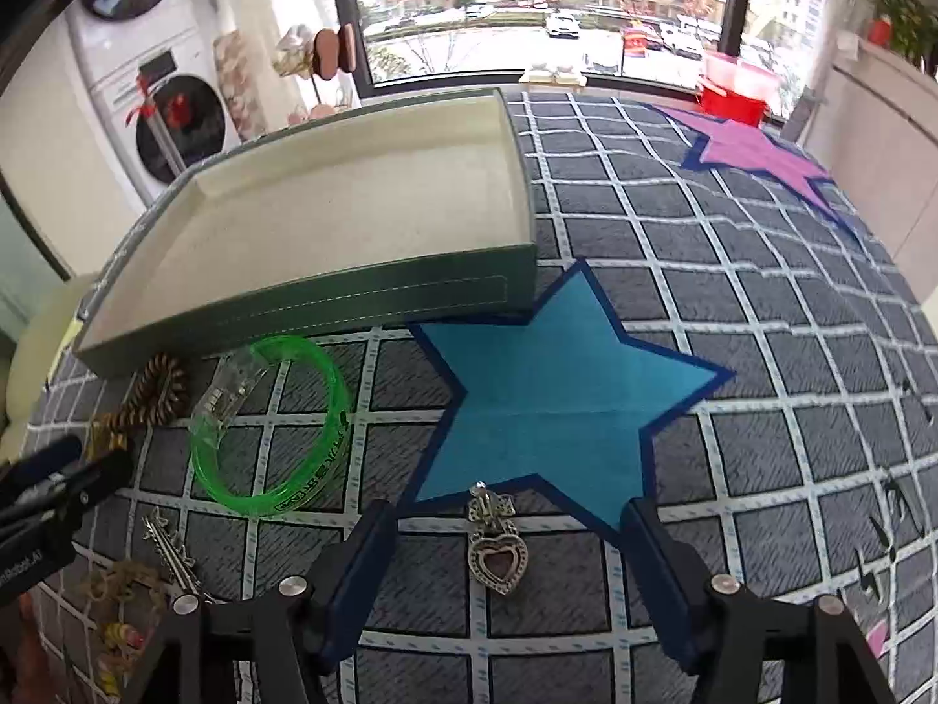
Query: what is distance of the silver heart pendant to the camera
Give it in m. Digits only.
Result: 0.117
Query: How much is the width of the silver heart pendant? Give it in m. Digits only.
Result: 0.017
